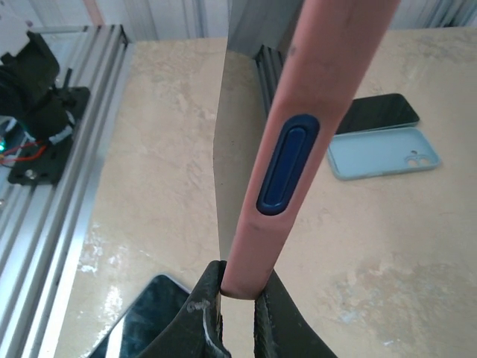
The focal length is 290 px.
Distance of the blue case @ <360, 154> from the lens? Give it in cm. Round it. Say it as you would aloud.
forty-two centimetres
Actual length of the blue case @ <360, 154>, please. Give it in cm. Round it. Say it as you would aloud.
fifteen centimetres
How far is the pink phone case @ <338, 33> from me, looking through this camera? Give it in cm. Round it. Say it as you would aloud.
four centimetres
